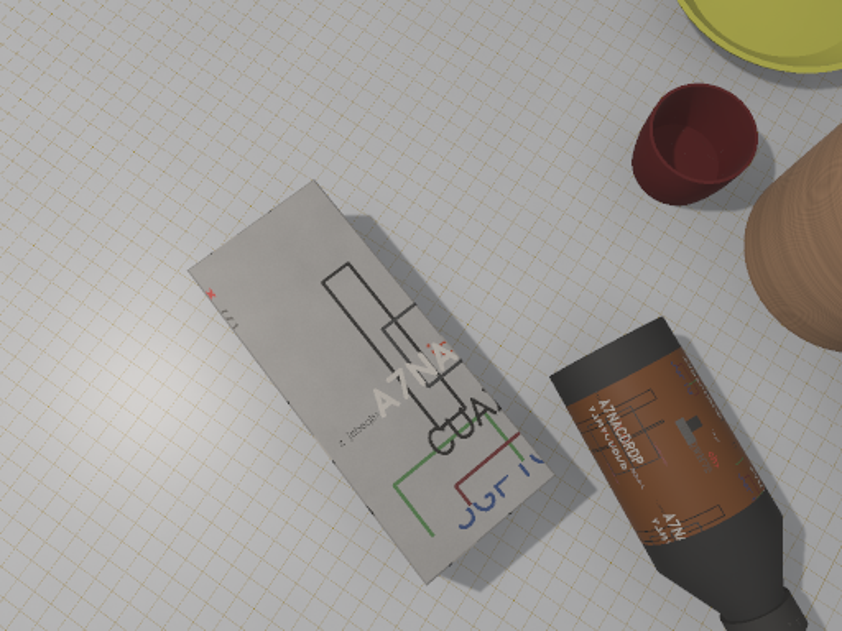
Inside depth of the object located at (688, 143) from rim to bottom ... 3 cm
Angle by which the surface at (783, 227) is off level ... 88 degrees
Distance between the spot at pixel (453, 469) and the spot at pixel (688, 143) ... 21 cm
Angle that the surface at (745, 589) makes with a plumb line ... 56 degrees
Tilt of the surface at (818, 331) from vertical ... 3 degrees
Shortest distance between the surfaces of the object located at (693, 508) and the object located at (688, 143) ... 6 cm
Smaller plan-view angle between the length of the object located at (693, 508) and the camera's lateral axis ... 63 degrees
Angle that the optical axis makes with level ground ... 78 degrees
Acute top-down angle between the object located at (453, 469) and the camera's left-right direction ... 51 degrees
